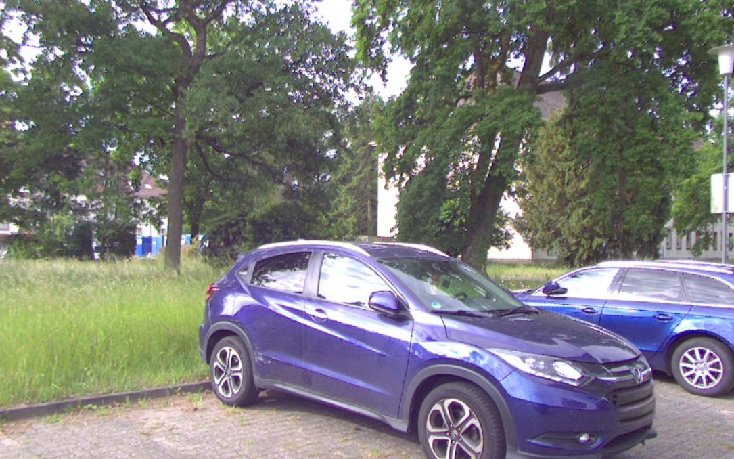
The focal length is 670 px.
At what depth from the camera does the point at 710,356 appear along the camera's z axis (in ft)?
26.5

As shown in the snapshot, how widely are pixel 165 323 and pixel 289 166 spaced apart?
2143cm

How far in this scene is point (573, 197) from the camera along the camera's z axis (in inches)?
1785

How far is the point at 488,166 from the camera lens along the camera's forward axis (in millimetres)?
24451

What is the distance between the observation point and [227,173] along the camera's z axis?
29.2 metres

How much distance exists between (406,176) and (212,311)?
2756 centimetres

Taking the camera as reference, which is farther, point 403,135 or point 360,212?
point 360,212

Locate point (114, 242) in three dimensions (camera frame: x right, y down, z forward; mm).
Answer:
(-17249, 815, 44176)

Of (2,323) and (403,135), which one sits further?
(403,135)

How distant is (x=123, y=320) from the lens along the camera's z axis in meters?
7.62

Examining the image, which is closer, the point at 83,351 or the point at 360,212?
the point at 83,351

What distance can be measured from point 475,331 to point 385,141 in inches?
1103

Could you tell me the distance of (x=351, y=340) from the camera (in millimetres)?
5292

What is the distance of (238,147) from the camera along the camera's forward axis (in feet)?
85.6

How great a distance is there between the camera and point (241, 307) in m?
6.23

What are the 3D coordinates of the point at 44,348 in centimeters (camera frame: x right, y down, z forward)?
(-324, 115, 637)

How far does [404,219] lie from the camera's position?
27786mm

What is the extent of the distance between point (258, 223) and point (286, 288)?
1016 inches

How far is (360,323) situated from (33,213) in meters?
44.9

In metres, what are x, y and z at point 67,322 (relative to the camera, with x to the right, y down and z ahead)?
(-3.20, 0.96, 6.83)

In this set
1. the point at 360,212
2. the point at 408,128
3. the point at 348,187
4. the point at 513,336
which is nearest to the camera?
the point at 513,336

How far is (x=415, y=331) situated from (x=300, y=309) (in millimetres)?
1185

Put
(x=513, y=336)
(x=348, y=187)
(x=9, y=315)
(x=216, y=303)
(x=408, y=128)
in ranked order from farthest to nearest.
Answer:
(x=348, y=187)
(x=408, y=128)
(x=9, y=315)
(x=216, y=303)
(x=513, y=336)
